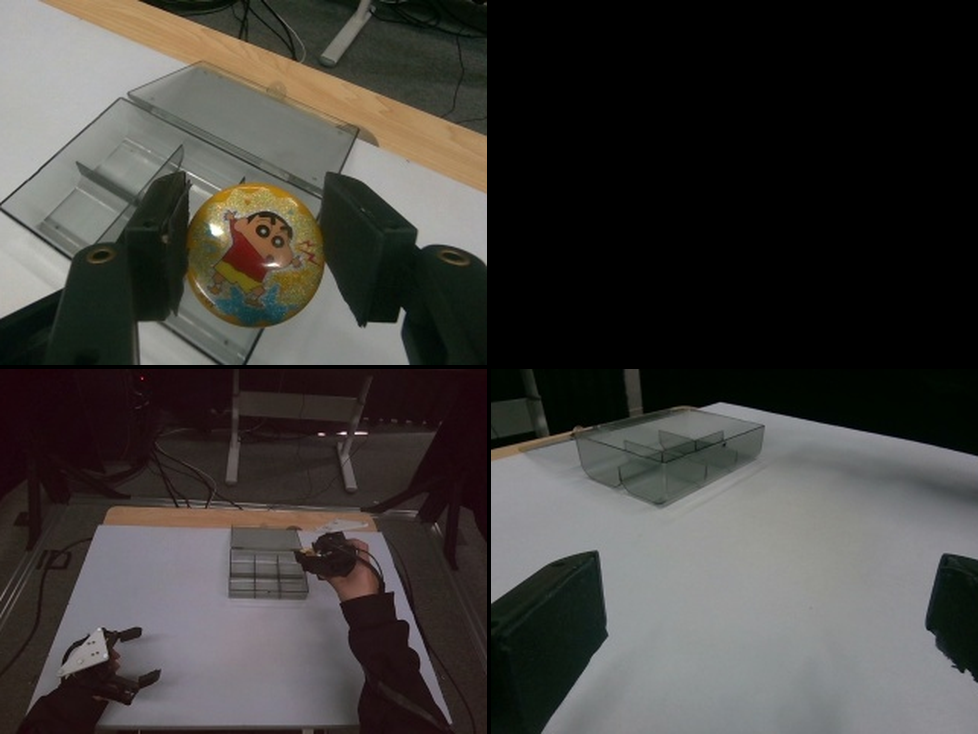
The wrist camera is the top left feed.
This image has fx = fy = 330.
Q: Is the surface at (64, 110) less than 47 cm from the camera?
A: Yes
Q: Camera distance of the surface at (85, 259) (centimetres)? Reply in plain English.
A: Relative to the camera, the surface at (85, 259) sits at a depth of 6.5 cm.
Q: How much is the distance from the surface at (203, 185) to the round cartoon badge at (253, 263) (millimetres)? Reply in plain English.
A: The distance from the surface at (203, 185) to the round cartoon badge at (253, 263) is 197 mm.
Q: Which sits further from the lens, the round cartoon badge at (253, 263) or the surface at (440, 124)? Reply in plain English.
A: For the surface at (440, 124) versus the round cartoon badge at (253, 263), the deeper object is the surface at (440, 124).
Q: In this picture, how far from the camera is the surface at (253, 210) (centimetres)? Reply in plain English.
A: The camera sees the surface at (253, 210) at a depth of 8.9 cm.
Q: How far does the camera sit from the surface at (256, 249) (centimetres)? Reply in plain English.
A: The z-distance from the camera to the surface at (256, 249) is 8.4 cm.
